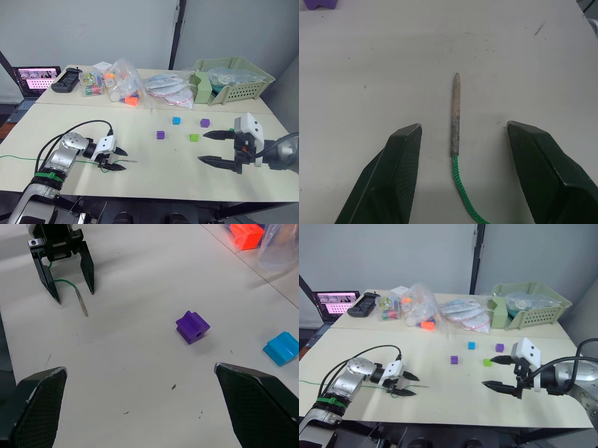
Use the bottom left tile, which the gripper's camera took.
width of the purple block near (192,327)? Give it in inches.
Around 1.3in
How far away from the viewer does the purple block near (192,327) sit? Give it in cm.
Around 27.1cm
